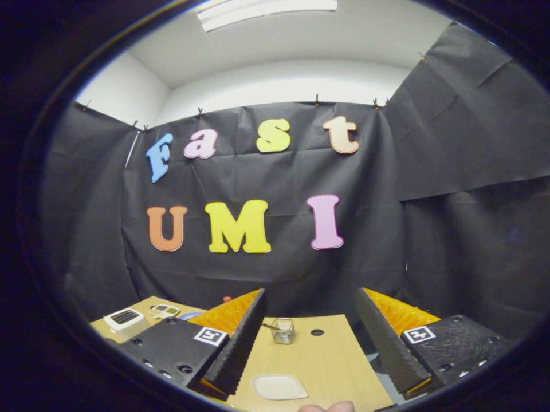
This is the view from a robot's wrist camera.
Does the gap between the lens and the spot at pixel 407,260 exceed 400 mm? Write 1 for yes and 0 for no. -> 1
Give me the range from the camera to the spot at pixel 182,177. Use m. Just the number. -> 1.018
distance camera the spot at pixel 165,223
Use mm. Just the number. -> 990
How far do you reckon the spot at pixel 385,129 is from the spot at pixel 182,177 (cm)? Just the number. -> 124.9
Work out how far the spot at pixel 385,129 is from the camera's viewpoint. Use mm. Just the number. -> 839
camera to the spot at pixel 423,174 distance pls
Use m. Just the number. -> 0.593
